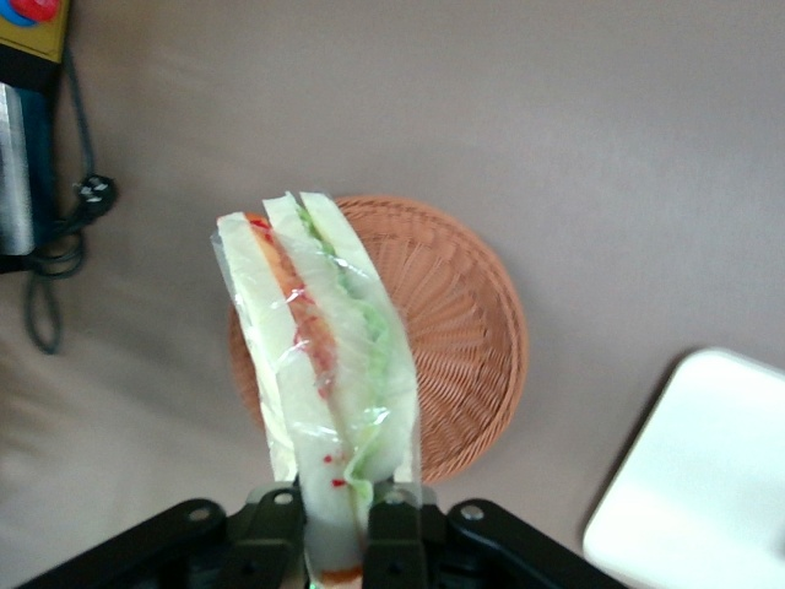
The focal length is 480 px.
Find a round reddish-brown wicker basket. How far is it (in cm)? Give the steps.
Position in the image: (448, 285)
Opposite edges: (412, 200), (489, 446)
Span in the image = sqrt((489 - 412)^2 + (446 - 200)^2) = 258 px
Actual span ≈ 24.4 cm
Depth = focal length * actual span / span in the image = 480 * 24.4 / 258 = 45.4 cm
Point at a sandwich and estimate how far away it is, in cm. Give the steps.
Position in the image: (323, 328)
Opposite edges: (260, 401), (412, 361)
Span in the image = sqrt((412 - 260)^2 + (401 - 361)^2) = 157 px
Actual span ≈ 4.6 cm
Depth = focal length * actual span / span in the image = 480 * 4.6 / 157 = 14.1 cm
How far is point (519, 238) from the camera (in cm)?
46.6
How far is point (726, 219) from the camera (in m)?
0.43
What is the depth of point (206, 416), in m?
0.56
